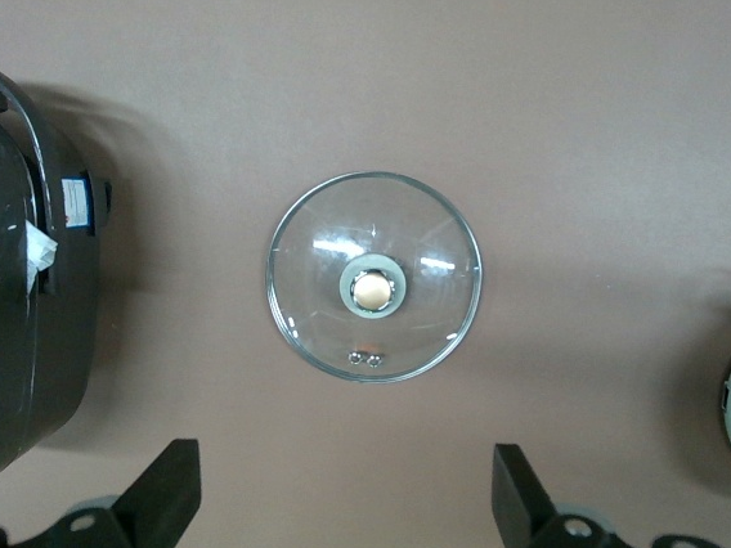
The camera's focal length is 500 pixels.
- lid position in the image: (375, 292)
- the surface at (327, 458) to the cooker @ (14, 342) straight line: 34.9 centimeters
